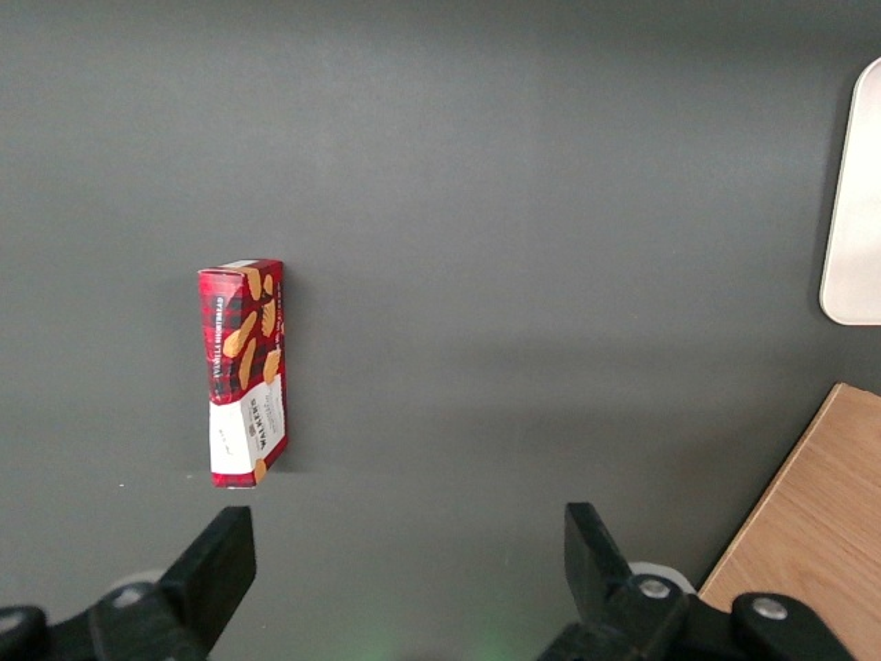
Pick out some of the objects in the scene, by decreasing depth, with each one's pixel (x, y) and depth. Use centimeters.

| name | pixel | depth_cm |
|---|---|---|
| wooden board | [814, 534] | 52.7 |
| red cookie box | [241, 300] | 45.8 |

